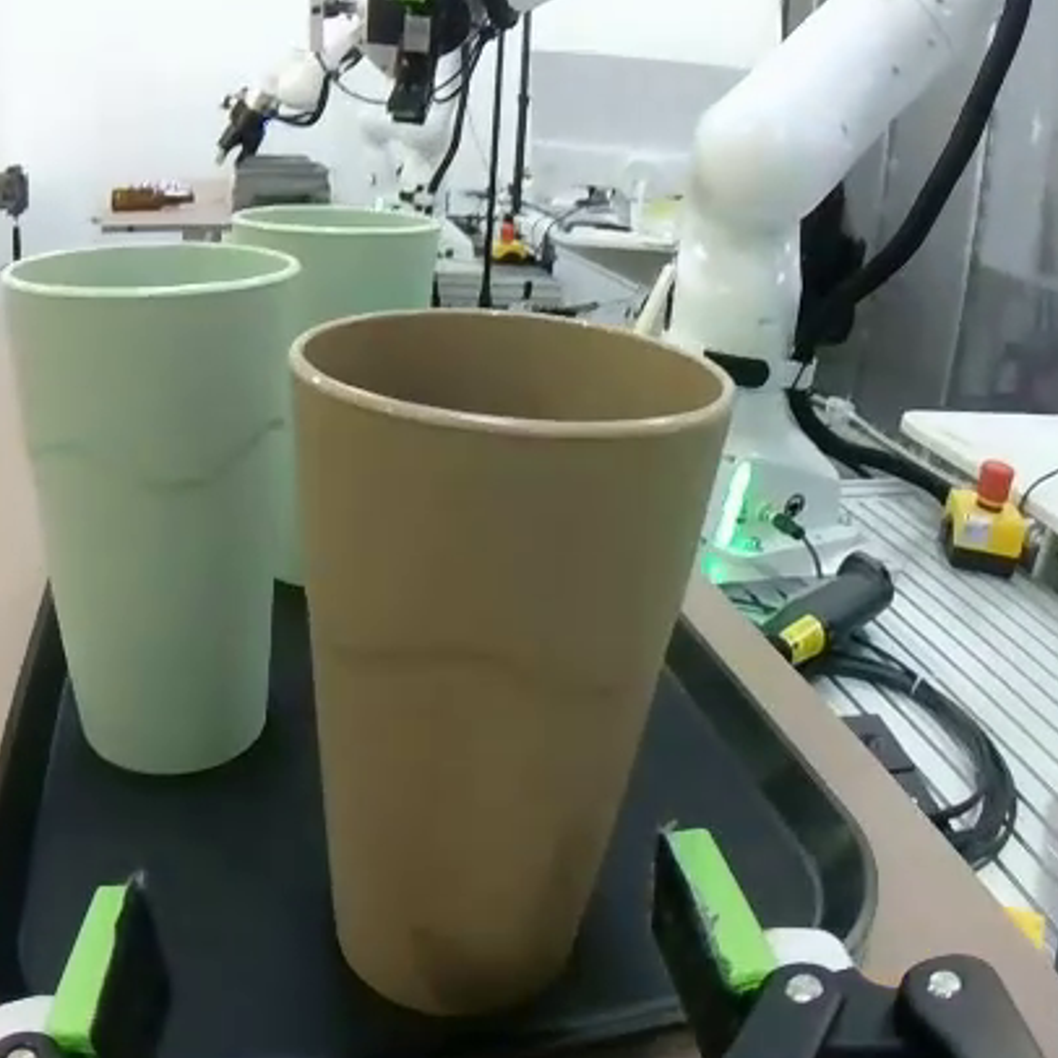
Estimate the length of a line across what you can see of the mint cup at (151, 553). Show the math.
True size ≈ 16.2 cm
Opposite edges: (151, 246), (151, 772)
Size in the image = 772 − 246 = 526 px
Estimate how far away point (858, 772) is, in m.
0.300
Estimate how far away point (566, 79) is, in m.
2.078
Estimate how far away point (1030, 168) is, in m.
2.166
